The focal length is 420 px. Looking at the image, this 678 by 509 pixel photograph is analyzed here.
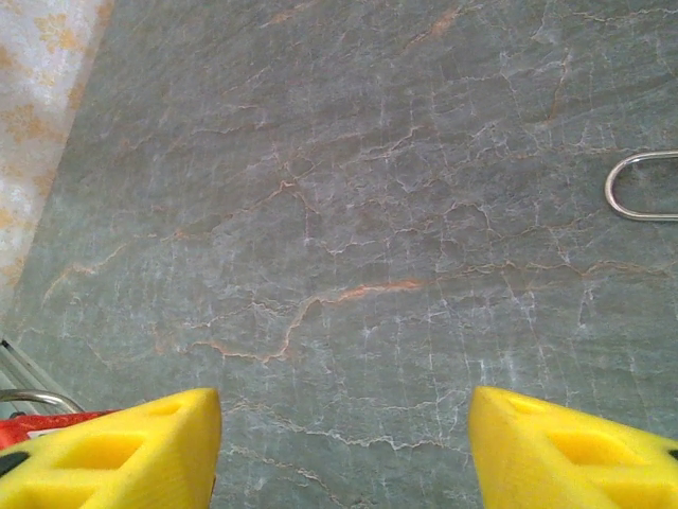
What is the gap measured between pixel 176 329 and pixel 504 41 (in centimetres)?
31.4

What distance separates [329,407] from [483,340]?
0.099m

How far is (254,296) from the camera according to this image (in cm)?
30.0

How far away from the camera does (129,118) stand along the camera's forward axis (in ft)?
1.573

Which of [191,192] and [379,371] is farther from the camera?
[191,192]

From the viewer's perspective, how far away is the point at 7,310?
55.4 centimetres

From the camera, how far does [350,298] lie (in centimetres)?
25.4

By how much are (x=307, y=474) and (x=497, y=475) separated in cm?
19.3

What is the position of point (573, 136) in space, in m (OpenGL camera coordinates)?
(0.114, 0.057, -0.202)

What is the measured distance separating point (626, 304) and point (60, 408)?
0.478 metres

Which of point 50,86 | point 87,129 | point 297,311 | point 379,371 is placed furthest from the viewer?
point 50,86

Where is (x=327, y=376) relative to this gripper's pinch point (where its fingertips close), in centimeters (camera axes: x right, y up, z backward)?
(-1.0, -4.1, -15.7)

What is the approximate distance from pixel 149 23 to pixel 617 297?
0.571 meters

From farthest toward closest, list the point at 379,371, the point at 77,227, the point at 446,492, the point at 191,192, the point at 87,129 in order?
1. the point at 87,129
2. the point at 77,227
3. the point at 191,192
4. the point at 379,371
5. the point at 446,492

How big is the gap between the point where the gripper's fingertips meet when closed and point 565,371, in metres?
0.134

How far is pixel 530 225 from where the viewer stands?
20.5 centimetres

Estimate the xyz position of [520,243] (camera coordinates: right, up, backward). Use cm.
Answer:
(8.8, 0.4, -20.5)

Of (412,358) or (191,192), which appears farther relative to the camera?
(191,192)

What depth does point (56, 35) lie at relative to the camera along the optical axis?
608mm

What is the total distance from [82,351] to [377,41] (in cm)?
40.6

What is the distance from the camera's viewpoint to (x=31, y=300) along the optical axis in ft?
1.700

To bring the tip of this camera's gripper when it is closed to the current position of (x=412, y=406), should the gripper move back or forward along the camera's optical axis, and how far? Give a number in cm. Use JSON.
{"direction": "forward", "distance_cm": 12.4}

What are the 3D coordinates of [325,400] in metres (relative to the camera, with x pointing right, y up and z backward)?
(-0.010, -0.089, -0.247)

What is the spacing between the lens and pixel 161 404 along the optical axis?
3.23 inches

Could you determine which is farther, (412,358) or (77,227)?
(77,227)

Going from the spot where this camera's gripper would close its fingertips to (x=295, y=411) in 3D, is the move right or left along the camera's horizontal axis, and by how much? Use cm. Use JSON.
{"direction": "left", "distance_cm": 3.0}

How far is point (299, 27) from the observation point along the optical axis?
341 millimetres
